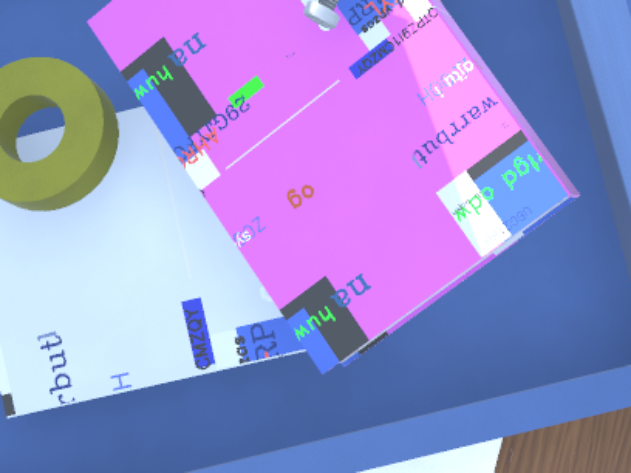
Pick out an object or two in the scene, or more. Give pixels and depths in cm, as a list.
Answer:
- book (327, 118): 57.7 cm

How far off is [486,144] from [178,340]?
0.17 meters

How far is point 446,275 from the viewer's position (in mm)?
561

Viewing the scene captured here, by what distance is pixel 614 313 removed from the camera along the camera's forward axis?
624 millimetres

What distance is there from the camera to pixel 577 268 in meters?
0.63

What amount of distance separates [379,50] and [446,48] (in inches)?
1.15

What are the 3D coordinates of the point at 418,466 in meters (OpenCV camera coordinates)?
(0.048, 0.108, 0.633)

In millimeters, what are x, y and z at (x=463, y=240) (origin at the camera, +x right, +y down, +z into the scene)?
(62, 2, 558)

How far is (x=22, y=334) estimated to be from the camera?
641 millimetres

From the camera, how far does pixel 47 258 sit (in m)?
0.64

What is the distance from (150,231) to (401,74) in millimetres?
144

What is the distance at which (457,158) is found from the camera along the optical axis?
0.56 metres

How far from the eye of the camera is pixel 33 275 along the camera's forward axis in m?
0.64

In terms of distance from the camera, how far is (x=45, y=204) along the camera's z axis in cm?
61.8

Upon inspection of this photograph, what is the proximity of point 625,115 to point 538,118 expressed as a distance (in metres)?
0.15
